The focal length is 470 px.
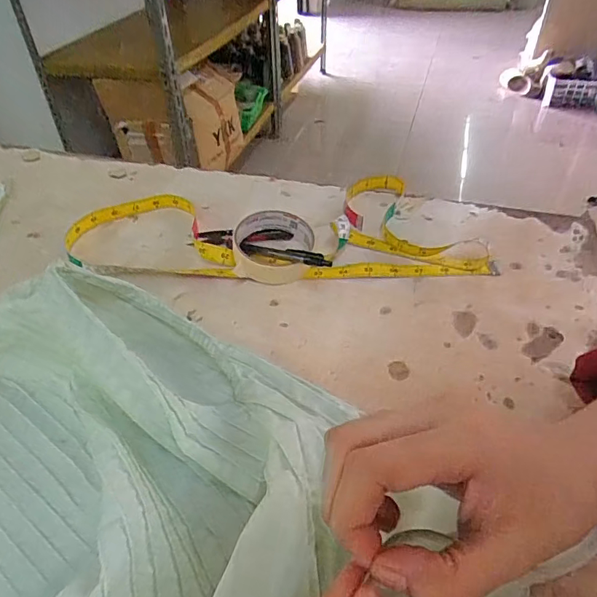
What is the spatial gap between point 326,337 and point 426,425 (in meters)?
0.231

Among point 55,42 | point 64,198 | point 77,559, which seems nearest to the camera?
point 77,559

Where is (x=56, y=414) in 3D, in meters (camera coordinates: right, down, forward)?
(-0.185, 0.089, 0.352)

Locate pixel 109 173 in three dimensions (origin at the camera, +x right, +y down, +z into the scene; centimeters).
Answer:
(-26.1, -17.2, 64.0)

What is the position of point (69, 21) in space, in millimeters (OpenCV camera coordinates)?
(-694, -839, 1404)

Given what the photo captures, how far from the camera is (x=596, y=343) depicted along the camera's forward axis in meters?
0.404

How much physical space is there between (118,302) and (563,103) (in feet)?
8.778

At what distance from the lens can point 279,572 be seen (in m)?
0.224

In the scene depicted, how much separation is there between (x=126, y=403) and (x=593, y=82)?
2794 millimetres

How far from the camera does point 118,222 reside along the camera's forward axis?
55.4 centimetres

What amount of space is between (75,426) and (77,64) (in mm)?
1491

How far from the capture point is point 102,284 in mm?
399

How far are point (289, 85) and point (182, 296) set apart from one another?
8.275 ft

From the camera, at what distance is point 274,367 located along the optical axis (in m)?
0.364

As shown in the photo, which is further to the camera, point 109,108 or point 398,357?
point 109,108

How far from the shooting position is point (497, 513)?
0.173m

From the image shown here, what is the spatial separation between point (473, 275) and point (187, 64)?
4.794 ft

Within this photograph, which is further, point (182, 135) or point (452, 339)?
point (182, 135)

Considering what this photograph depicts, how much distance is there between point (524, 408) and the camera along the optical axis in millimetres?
361

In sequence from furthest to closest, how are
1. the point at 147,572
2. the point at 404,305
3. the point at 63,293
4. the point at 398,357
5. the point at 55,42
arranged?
the point at 55,42, the point at 404,305, the point at 398,357, the point at 63,293, the point at 147,572

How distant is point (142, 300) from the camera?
1.376 feet

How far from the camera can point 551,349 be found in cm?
39.8

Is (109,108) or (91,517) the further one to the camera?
(109,108)
